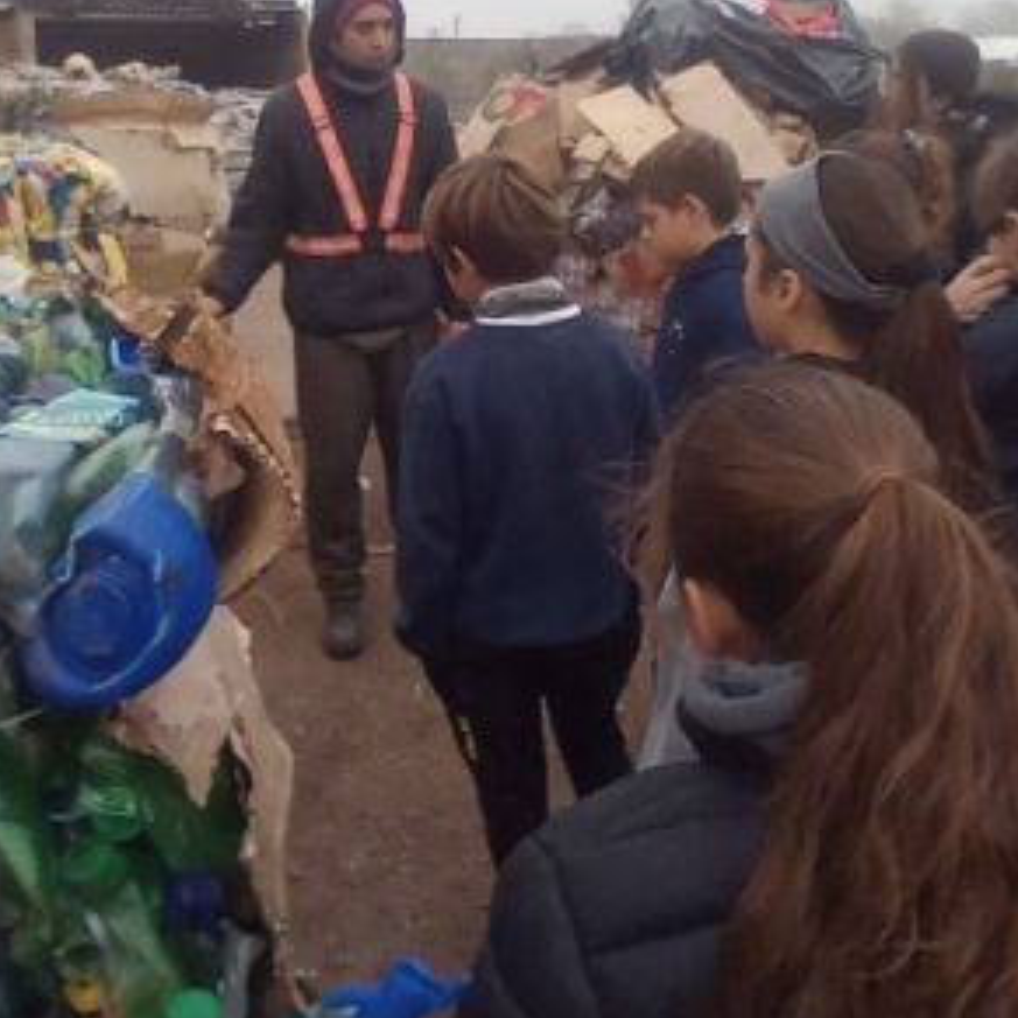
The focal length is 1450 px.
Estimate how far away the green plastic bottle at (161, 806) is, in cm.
129.6
